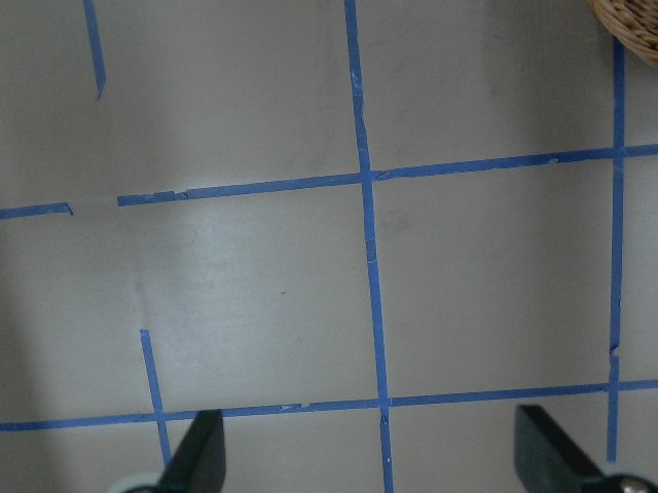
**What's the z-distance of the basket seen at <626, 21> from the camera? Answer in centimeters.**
35.5

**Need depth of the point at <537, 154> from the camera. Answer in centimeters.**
44.7

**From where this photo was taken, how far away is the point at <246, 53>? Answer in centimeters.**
44.2

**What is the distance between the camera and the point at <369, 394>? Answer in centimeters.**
50.5

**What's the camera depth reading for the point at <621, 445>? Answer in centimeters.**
50.3

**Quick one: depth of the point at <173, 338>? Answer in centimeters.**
50.3

